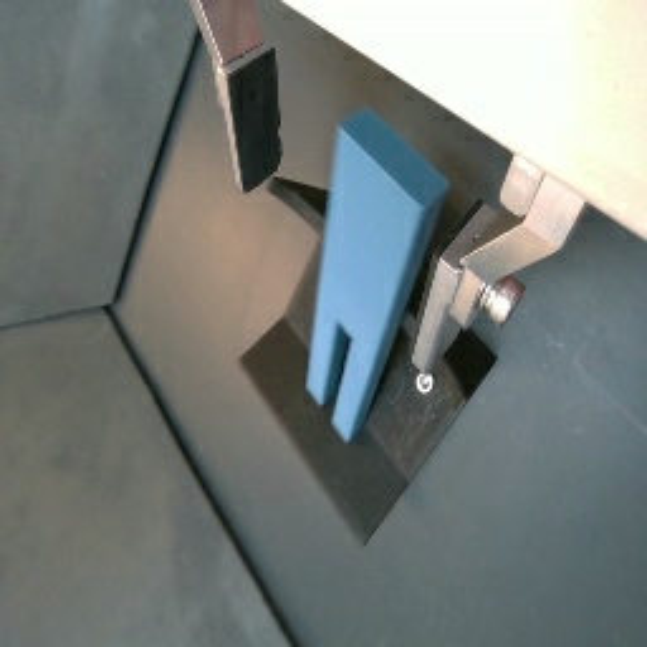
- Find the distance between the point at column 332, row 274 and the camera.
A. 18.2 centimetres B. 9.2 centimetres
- A
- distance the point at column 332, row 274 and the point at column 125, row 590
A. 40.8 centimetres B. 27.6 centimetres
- B
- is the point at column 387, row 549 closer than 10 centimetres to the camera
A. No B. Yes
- A
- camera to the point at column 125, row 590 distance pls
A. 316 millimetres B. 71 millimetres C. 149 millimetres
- A
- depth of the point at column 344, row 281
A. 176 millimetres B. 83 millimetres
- A
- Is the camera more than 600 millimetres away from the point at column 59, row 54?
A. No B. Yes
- A
